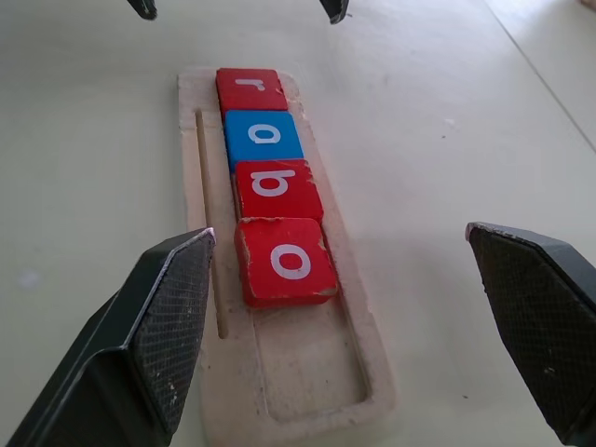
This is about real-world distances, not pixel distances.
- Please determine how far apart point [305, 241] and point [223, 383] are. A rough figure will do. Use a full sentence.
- The distance from point [305, 241] to point [223, 383] is 5 centimeters.
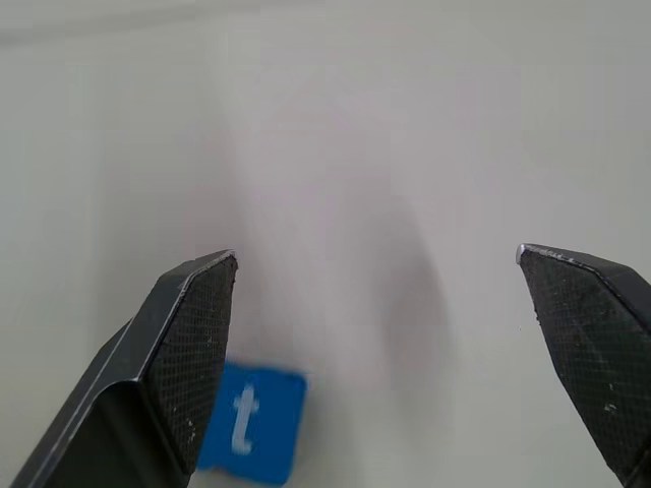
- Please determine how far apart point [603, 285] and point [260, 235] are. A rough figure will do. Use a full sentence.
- The distance from point [603, 285] to point [260, 235] is 10 centimeters.
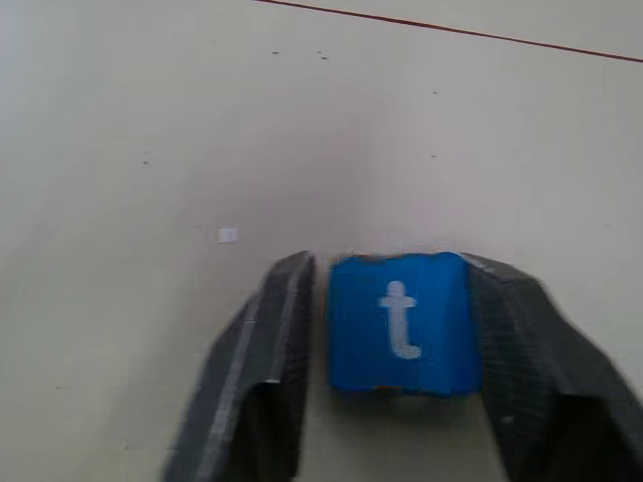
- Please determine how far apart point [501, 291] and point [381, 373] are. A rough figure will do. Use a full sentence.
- The distance from point [501, 291] to point [381, 373] is 3 centimeters.
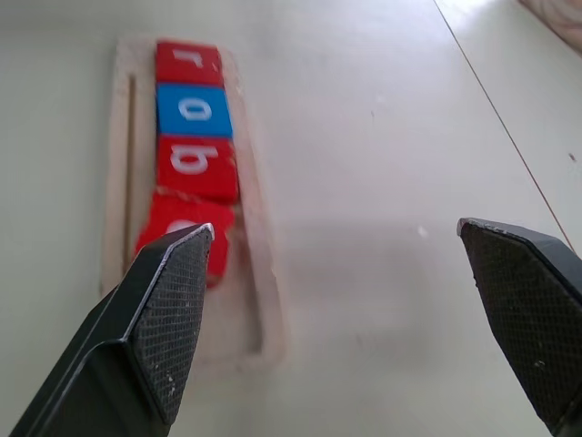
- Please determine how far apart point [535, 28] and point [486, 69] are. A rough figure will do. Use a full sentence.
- The distance from point [535, 28] to point [486, 69] is 10 centimeters.
